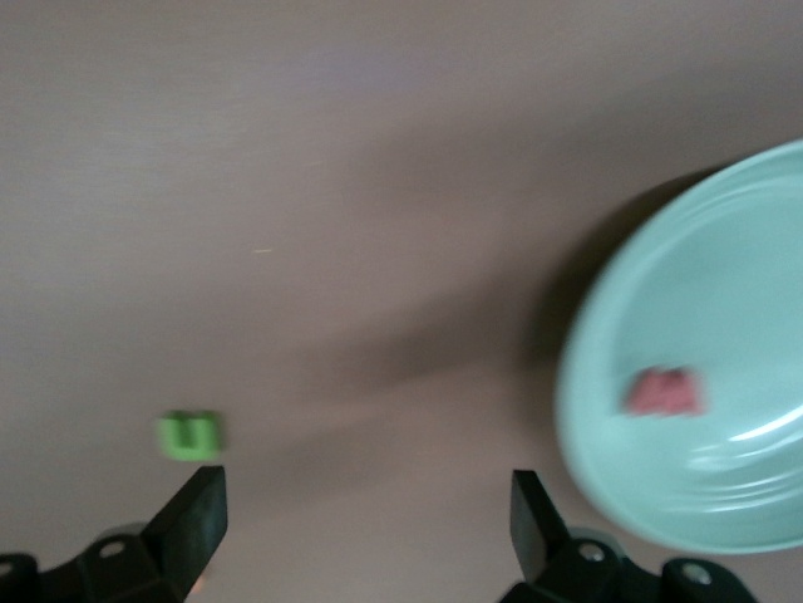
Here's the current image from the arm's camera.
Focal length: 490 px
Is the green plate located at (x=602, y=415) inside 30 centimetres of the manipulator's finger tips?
Yes.

